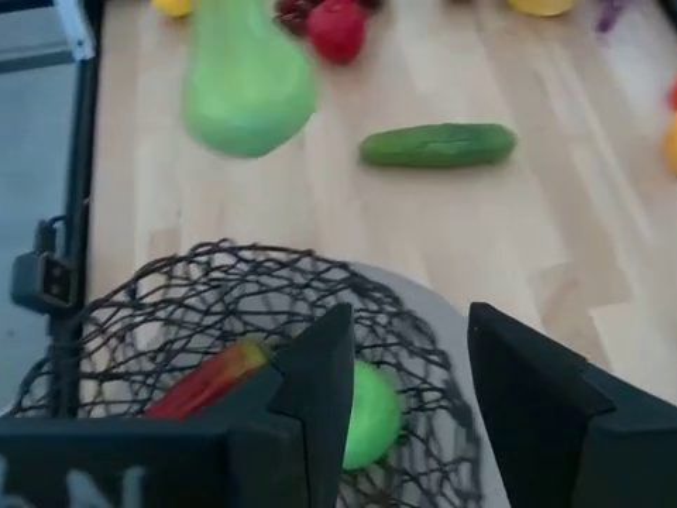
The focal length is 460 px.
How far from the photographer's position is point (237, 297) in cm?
39.5

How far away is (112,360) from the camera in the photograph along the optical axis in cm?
36.0

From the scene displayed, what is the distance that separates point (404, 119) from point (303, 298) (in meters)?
0.25

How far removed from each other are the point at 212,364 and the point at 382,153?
0.870 feet

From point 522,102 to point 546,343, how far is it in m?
0.51

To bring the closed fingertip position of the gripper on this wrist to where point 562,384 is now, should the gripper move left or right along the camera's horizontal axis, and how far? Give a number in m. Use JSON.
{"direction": "right", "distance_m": 0.018}

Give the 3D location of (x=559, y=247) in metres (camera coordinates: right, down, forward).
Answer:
(0.220, -0.006, 0.444)

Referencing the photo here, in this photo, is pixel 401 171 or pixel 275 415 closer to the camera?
pixel 275 415

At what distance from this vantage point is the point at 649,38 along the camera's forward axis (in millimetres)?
544

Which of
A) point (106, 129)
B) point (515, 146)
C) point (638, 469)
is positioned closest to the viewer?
point (638, 469)

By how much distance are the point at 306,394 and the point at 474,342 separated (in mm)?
44

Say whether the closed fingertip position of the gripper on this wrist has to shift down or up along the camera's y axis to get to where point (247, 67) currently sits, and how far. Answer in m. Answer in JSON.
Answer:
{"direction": "up", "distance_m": 0.113}

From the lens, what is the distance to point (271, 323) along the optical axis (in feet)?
1.35

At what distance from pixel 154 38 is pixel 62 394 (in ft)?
1.44

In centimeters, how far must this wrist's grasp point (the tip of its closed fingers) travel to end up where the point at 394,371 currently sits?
30.9

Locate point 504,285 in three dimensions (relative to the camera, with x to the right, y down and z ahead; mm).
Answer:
(160, 30, 433)

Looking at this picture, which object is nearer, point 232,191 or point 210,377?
point 210,377

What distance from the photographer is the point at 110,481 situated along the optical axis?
3.6 centimetres

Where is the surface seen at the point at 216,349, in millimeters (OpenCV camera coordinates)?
(-107, 84, 406)

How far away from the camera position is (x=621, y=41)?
1.788ft

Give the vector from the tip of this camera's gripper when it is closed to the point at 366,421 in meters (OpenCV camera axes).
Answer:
(0.004, 0.098, 0.208)

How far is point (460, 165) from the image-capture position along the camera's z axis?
47.9 centimetres

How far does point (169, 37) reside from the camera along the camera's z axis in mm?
589

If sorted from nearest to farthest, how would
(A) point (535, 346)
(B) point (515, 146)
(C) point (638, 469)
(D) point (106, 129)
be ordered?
(C) point (638, 469) < (A) point (535, 346) < (B) point (515, 146) < (D) point (106, 129)

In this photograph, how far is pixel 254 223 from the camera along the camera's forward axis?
476 mm

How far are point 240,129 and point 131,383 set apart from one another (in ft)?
0.82

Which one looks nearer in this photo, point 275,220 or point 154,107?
point 275,220
